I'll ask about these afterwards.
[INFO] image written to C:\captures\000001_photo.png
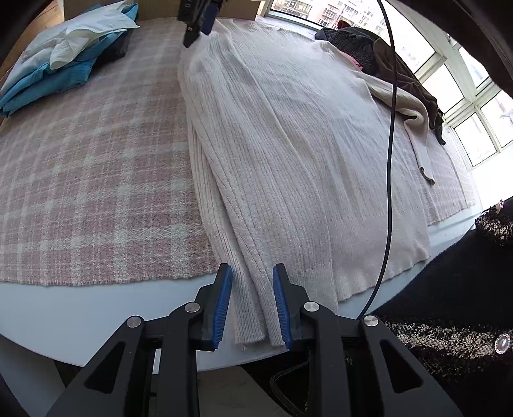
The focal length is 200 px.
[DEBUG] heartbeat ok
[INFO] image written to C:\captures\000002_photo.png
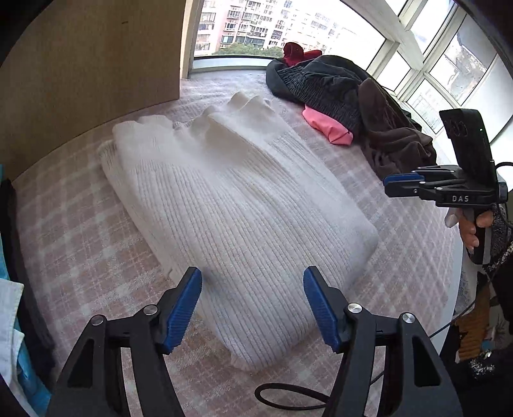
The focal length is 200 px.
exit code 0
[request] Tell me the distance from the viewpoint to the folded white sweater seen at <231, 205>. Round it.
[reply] 14 centimetres
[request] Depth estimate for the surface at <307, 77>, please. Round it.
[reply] 29 centimetres
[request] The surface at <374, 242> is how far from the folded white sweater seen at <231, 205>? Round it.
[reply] 15 centimetres
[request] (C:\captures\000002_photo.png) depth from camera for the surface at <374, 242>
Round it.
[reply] 17 centimetres
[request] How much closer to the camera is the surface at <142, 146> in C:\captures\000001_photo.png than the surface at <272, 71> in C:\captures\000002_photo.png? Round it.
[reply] 17 centimetres
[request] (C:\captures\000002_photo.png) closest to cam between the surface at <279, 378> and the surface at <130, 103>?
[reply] the surface at <279, 378>
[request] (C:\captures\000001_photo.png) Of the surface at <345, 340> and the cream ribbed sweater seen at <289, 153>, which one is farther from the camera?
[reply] the cream ribbed sweater seen at <289, 153>
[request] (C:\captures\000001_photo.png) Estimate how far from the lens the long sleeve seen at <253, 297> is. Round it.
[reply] 13 centimetres
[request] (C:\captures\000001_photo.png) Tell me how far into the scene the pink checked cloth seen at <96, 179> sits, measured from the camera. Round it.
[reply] 13 centimetres
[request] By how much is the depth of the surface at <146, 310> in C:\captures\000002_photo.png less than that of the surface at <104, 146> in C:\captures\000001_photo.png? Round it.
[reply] 7 centimetres
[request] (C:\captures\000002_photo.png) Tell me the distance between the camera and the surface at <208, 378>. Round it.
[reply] 10 centimetres
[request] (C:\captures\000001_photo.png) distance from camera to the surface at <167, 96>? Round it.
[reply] 17 centimetres
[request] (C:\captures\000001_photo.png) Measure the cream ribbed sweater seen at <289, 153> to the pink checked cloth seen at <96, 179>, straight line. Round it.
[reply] 17 centimetres
